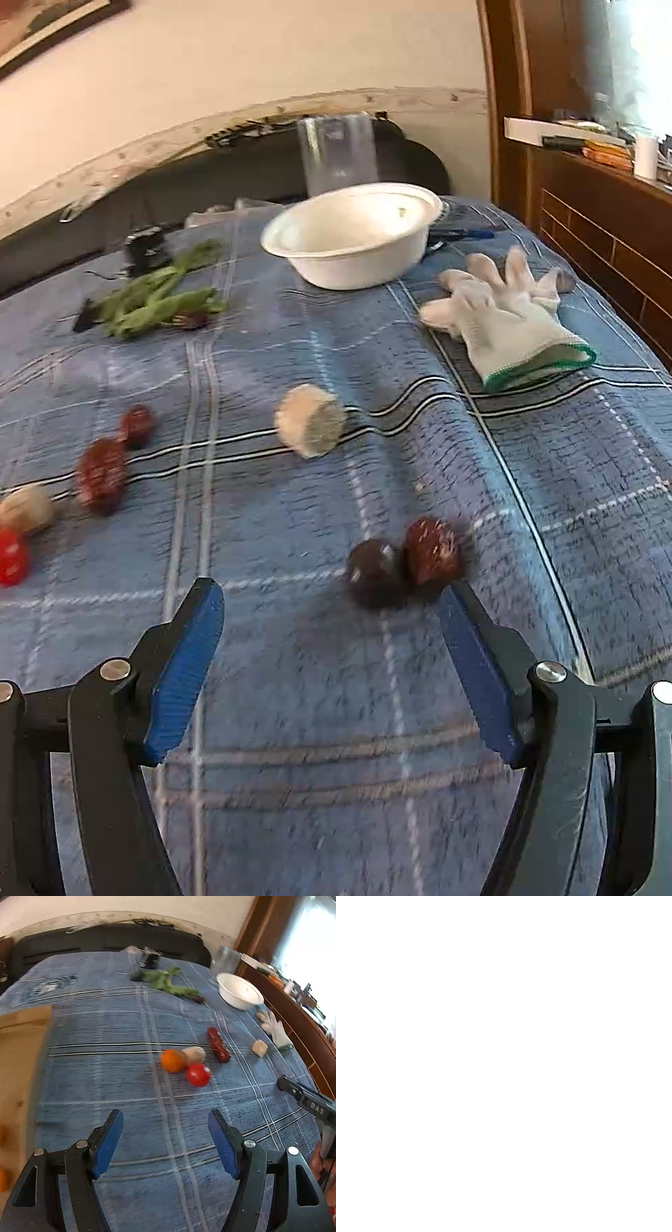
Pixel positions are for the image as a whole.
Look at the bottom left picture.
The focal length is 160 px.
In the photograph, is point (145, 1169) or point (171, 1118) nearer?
point (145, 1169)

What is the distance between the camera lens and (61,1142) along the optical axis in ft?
0.388

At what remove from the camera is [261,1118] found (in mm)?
197

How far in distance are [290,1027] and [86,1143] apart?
0.859m

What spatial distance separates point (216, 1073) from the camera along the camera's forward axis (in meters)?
0.228

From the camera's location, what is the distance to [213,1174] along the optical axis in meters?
0.136

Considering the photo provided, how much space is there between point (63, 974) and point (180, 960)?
0.450 metres

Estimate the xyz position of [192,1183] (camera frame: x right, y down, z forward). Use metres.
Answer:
(0.025, 0.120, 0.126)

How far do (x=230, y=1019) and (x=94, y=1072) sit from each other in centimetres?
29.3

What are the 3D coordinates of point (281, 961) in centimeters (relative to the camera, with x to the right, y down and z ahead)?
(84.4, -77.3, 76.4)

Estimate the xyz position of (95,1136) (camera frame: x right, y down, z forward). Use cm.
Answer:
(-4.0, 4.0, 7.5)

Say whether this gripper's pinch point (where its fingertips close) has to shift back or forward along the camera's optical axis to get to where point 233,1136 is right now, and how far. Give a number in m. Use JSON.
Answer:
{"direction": "back", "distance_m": 0.052}

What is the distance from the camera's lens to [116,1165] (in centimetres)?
12.2

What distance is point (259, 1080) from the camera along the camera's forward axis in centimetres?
24.7

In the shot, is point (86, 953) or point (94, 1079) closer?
point (94, 1079)

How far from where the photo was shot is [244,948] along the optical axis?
3.057 ft

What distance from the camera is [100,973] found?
35.0 cm

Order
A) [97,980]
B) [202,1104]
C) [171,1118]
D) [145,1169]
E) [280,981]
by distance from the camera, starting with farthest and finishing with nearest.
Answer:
[280,981] > [97,980] > [202,1104] > [171,1118] > [145,1169]

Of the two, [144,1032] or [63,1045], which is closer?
[63,1045]

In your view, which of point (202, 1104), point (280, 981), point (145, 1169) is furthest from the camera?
point (280, 981)

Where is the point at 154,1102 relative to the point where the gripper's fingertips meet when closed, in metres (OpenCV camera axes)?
(-0.014, 0.004, 0.047)

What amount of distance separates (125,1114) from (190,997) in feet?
0.997

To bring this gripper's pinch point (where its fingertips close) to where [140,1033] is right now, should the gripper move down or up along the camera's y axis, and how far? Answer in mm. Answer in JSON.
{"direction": "up", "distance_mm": 87}

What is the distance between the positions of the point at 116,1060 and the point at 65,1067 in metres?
0.069

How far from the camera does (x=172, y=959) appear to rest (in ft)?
1.780

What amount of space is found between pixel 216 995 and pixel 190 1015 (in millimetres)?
174

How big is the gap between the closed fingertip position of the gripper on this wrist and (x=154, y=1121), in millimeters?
41
